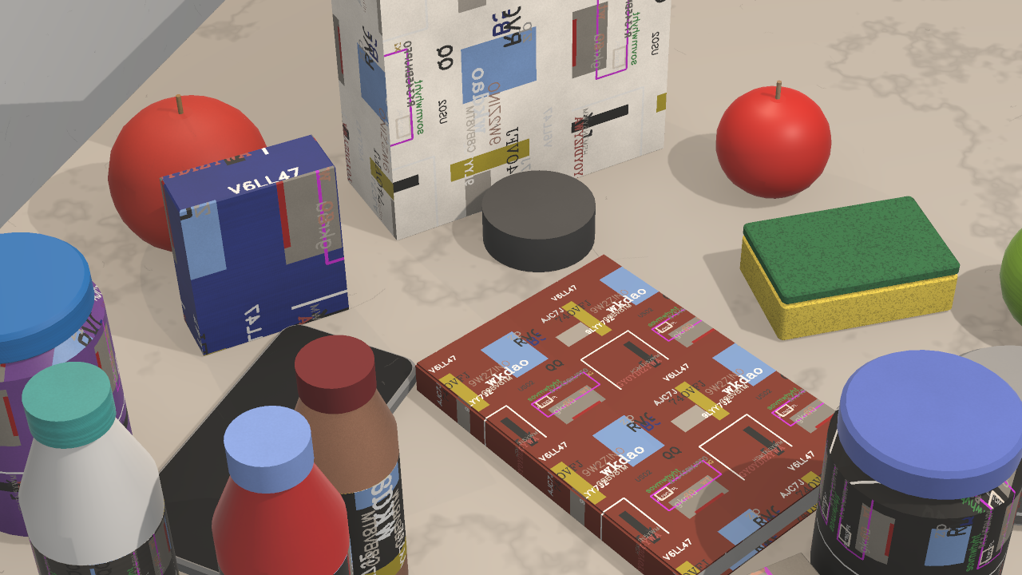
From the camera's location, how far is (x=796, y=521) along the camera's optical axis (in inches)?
29.94

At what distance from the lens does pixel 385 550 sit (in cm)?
70.8

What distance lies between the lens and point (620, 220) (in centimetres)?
92.6

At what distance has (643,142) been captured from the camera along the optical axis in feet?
3.160

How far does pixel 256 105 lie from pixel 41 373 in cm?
41.9

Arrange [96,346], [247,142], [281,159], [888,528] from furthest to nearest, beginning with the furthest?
[247,142] → [281,159] → [96,346] → [888,528]

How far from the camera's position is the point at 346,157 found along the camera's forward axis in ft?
3.096

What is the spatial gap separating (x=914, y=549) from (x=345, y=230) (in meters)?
0.371

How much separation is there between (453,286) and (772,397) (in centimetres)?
17.9

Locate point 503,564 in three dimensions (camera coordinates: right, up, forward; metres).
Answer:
(-0.003, -0.117, 0.746)

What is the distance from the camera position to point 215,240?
810 mm

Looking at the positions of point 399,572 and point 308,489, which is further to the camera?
point 399,572

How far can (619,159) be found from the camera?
96.1 cm

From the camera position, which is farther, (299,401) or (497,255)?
(497,255)

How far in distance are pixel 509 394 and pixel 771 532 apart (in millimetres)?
134

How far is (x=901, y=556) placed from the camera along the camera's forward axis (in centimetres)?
67.5

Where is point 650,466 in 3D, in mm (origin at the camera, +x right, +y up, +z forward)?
(60, -78, 765)
